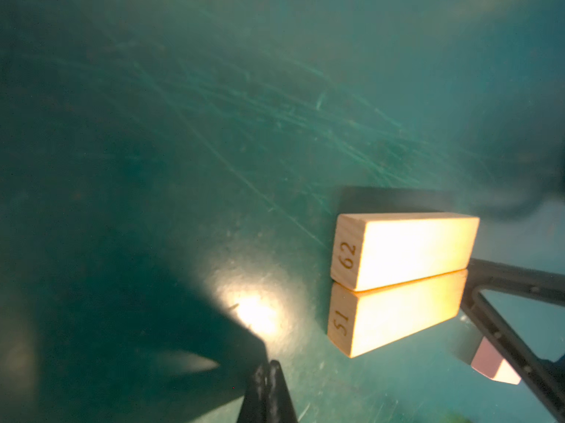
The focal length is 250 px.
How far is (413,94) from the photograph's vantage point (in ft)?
0.34

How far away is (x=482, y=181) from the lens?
145 mm

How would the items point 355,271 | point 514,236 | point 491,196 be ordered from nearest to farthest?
point 355,271 < point 491,196 < point 514,236

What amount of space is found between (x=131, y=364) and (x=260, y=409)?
3.9 centimetres

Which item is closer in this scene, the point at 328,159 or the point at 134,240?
the point at 134,240

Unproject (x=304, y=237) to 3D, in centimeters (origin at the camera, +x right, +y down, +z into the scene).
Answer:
(0.8, 0.9, 9.0)

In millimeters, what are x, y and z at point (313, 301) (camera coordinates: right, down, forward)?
(12, 34, 98)

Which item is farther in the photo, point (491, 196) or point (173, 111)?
point (491, 196)

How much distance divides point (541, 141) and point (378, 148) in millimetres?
144

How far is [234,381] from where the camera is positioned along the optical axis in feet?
0.28

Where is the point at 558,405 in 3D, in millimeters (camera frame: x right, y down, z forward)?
(121, 80, 112)

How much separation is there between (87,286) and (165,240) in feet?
0.07

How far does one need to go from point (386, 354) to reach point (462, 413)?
0.483 ft

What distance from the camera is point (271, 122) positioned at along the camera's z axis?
0.249 feet

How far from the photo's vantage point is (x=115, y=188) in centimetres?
5.8

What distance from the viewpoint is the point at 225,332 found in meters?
0.08

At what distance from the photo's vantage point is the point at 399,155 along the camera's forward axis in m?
0.11

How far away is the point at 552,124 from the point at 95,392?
0.876ft

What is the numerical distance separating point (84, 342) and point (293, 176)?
0.240ft

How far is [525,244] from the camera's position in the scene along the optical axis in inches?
7.68

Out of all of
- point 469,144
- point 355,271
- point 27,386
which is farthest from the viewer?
point 469,144

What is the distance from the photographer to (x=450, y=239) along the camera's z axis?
0.11 meters

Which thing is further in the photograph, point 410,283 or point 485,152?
point 485,152
